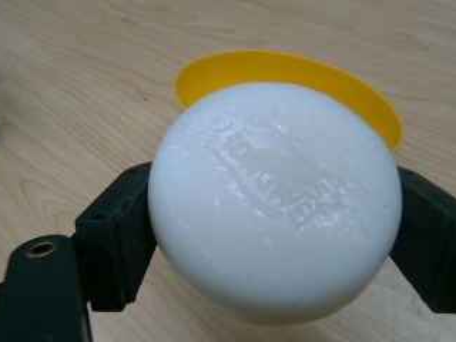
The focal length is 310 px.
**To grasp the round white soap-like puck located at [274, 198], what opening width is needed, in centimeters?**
It's about 6.2 centimeters across.

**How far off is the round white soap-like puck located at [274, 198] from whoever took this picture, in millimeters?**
Depth: 71 millimeters.

